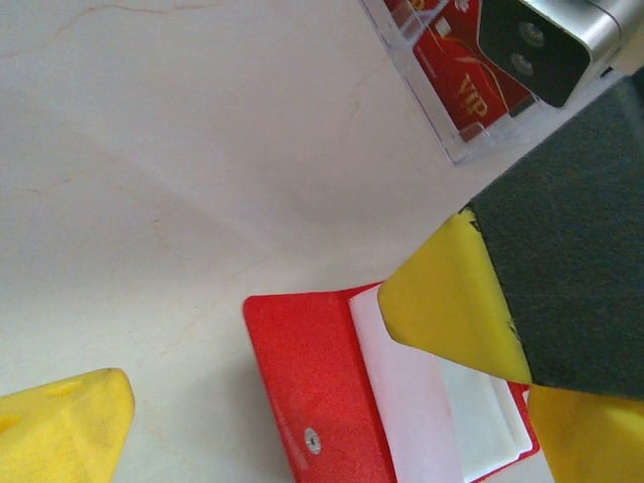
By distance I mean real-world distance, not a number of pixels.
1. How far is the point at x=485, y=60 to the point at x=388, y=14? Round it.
approximately 9 cm
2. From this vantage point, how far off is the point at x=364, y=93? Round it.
approximately 26 cm
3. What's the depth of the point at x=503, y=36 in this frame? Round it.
approximately 13 cm
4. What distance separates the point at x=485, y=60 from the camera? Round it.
approximately 25 cm
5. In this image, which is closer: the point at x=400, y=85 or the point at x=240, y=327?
the point at x=240, y=327
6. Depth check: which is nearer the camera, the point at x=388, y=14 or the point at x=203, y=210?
the point at x=203, y=210
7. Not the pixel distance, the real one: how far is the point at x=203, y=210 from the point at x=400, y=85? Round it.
approximately 17 cm
